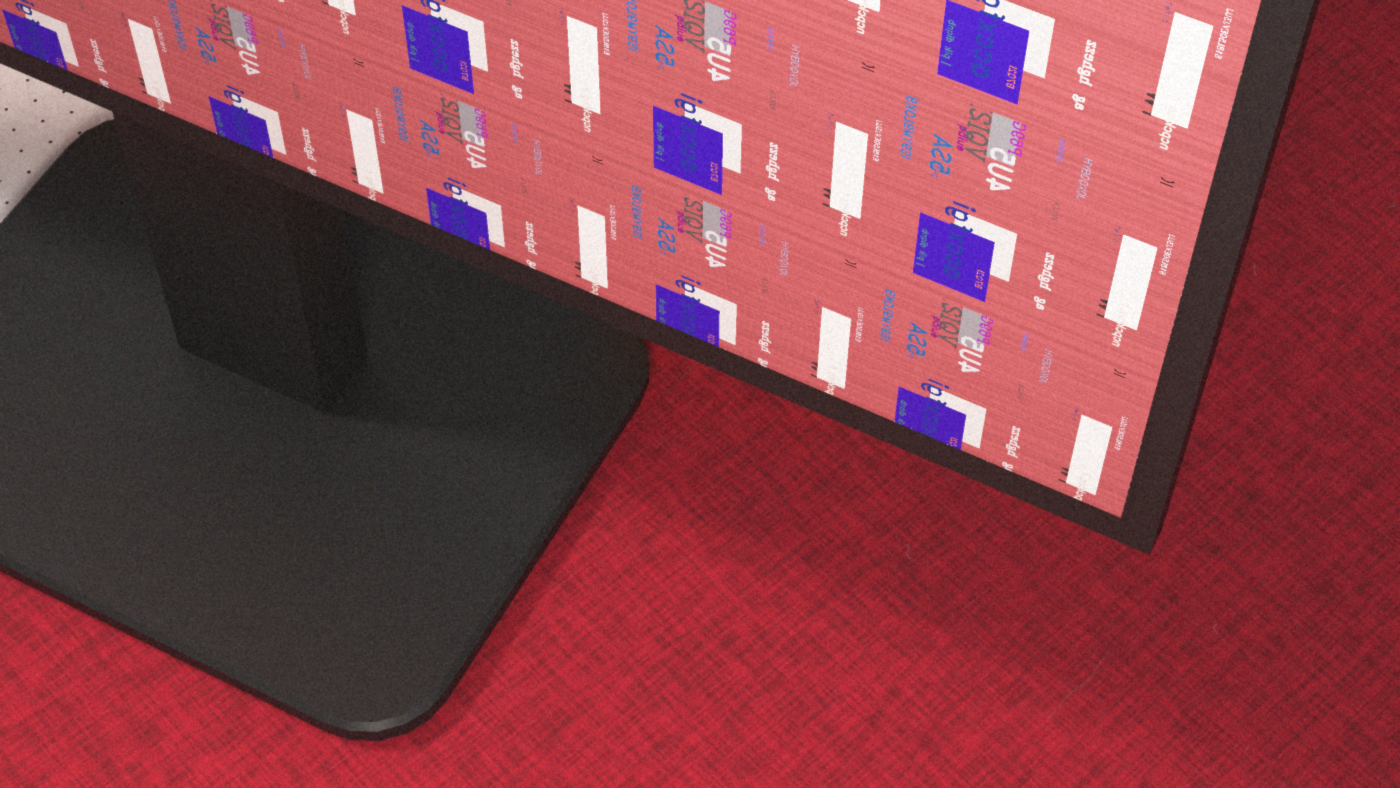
> Along the viewing direction, how far away is the point at 68,430?
a) 1293 millimetres
b) 2160 millimetres
c) 774 millimetres
d) 3607 millimetres
c
> Along the viewing direction, how far away is the point at 1121,180?
a) 504 millimetres
b) 1001 millimetres
a
> Along the viewing direction, how far away is the point at 770,406?
a) 2423 millimetres
b) 1386 millimetres
c) 793 millimetres
d) 4234 millimetres
c
> Along the viewing direction, how far away is the point at 987,728?
a) 728 millimetres
b) 5512 millimetres
c) 2807 millimetres
d) 1430 millimetres
a
